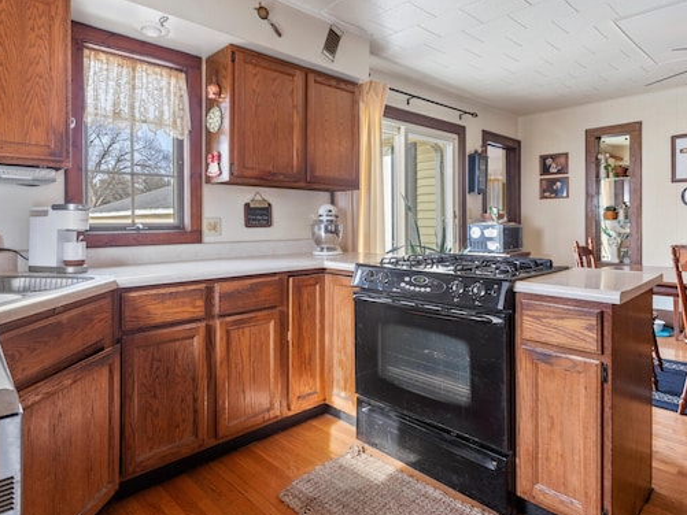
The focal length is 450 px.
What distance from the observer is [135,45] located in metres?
2.28

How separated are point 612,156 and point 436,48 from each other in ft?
11.8

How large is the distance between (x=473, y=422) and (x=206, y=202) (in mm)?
1852

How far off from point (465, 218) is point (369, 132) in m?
1.91

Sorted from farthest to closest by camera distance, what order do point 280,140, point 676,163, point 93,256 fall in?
1. point 676,163
2. point 280,140
3. point 93,256

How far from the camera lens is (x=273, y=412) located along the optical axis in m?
2.31

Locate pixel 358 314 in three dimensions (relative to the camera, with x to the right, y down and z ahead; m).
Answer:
(0.07, 0.29, 2.27)

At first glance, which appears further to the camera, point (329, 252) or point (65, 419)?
point (329, 252)

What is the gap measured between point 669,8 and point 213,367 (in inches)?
134

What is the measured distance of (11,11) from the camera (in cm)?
165

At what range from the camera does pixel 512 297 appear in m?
1.74

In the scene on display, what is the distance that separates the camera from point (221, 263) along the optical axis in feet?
7.69

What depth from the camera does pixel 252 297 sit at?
2.18 meters

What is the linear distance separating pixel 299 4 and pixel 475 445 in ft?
8.13

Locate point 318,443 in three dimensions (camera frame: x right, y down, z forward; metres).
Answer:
(-0.13, 0.95, 2.30)

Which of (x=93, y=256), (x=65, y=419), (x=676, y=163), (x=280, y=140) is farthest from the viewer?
(x=676, y=163)

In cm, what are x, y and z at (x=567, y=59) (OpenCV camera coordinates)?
(180, -161, 369)

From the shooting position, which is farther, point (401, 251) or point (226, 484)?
point (401, 251)

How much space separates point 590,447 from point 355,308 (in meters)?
1.11

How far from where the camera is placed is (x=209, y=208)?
8.70ft

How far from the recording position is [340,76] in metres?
2.96

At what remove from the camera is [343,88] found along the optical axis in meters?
2.98

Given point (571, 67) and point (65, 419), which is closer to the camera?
point (65, 419)
